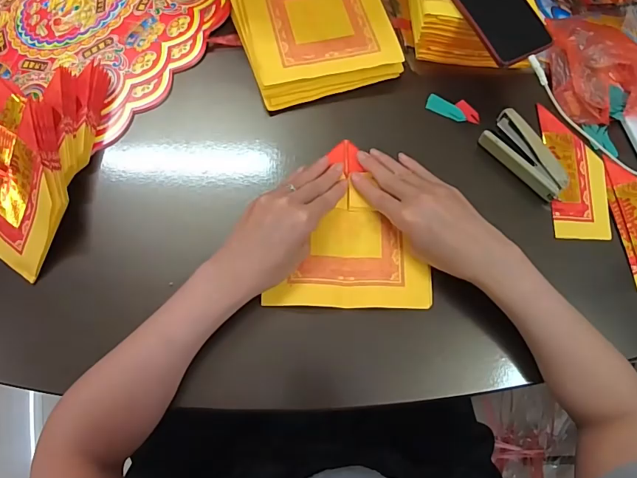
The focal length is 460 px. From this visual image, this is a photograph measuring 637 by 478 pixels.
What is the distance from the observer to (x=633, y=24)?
1.789 ft

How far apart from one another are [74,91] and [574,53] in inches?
24.09

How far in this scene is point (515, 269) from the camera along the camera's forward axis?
0.373m

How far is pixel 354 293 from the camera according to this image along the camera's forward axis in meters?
0.417

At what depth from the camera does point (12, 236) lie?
40.0 centimetres

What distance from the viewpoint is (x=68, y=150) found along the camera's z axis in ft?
1.340

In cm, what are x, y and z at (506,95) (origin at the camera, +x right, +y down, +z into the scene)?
(22.9, -17.0, 50.0)

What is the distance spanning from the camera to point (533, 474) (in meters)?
0.975

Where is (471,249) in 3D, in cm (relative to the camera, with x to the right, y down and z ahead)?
(13.1, 1.1, 37.9)

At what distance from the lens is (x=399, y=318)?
42.0 centimetres

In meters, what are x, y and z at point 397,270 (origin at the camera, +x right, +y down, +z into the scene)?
(0.074, 0.030, 0.426)

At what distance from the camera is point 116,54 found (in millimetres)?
482

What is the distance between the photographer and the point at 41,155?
37.4 cm

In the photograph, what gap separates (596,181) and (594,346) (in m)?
0.219
